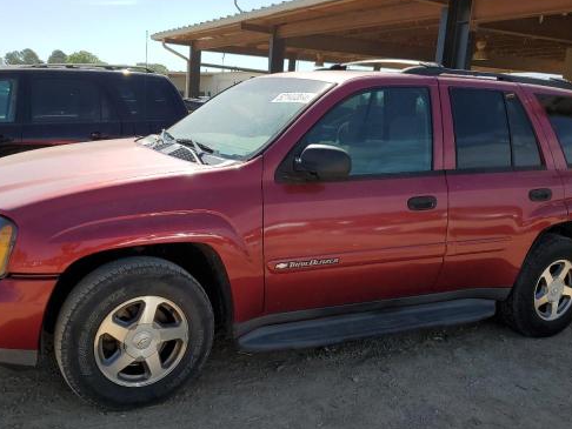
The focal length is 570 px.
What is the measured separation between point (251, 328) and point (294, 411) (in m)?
0.50

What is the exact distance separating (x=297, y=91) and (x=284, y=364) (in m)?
1.70

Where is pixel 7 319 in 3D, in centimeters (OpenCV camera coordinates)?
(-128, 48, 264)

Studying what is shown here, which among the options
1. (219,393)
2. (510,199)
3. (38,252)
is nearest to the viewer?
(38,252)

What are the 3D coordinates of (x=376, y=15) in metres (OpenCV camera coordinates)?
(1.76, -3.90, 11.19)

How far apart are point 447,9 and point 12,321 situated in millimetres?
8631

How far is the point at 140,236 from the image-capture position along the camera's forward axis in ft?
9.03

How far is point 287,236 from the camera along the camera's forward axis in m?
3.09

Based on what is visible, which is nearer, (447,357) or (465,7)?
(447,357)

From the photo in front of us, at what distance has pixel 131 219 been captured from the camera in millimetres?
2752

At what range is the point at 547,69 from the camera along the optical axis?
20.3 metres

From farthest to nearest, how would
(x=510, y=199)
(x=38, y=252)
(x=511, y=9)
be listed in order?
(x=511, y=9), (x=510, y=199), (x=38, y=252)

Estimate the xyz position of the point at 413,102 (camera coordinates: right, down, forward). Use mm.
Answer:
(798, -699, 3573)

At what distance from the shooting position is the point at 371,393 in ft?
10.8

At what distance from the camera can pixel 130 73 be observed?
6466 mm

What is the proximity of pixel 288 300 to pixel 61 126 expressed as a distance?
3998mm

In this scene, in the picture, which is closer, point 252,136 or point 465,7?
point 252,136

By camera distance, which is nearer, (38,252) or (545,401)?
(38,252)

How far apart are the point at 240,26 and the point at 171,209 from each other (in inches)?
504

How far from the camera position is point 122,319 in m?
2.91

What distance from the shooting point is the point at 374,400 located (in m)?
3.21

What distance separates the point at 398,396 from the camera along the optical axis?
3.27 m

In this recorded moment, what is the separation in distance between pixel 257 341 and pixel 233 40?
1568 centimetres
